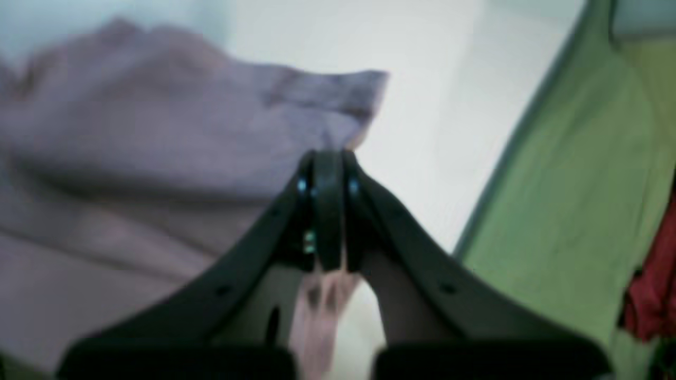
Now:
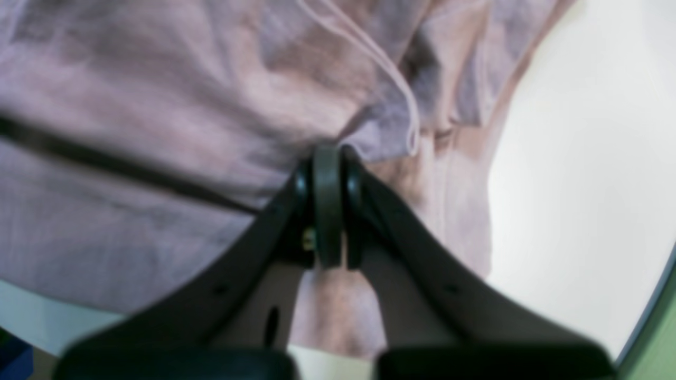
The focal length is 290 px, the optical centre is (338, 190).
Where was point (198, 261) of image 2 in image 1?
[141, 299]
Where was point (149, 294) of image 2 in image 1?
[102, 324]
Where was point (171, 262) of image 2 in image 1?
[120, 301]
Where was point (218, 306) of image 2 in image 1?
on the gripper
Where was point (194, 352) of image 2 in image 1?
on the gripper
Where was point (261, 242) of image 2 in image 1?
on the gripper
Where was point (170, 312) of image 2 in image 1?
on the gripper
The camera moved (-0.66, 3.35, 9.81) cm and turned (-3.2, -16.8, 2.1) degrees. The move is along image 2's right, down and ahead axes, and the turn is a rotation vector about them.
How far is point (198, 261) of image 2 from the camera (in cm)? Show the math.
In image 1: (141, 299)
Lens distortion: small
With the camera's turn undone = (141, 299) rotated by (3.2, 16.8, -2.1) degrees = (252, 273)
Disparity in x = 252 - 198 = 54 px
Pixels from centre = 252 - 338 = -86 px
Depth = (focal length * move right - pixels from centre * move ahead) / disparity = (290 * (-0.66) - (-86) * 9.81) / 54 = (-191.4 - (-843.66)) / 54 = 652.26 / 54 = 12.1 cm
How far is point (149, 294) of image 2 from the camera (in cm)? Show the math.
In image 1: (102, 324)
Lens distortion: small
With the camera's turn undone = (102, 324) rotated by (3.2, 16.8, -2.1) degrees = (226, 291)
Disparity in x = 226 - 149 = 77 px
Pixels from centre = 226 - 338 = -112 px
Depth = (focal length * move right - pixels from centre * move ahead) / disparity = (290 * (-0.66) - (-112) * 9.81) / 77 = (-191.4 - (-1098.72)) / 77 = 907.32 / 77 = 11.8 cm
